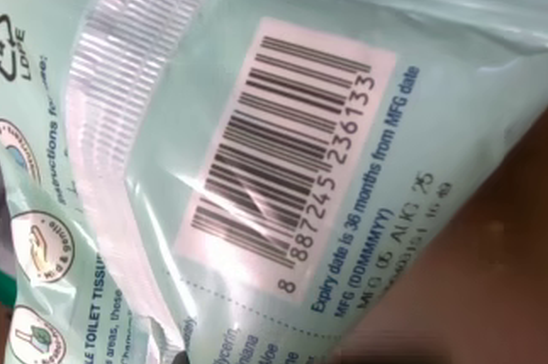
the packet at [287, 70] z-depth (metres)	0.059
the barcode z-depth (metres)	0.059
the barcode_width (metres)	0.015
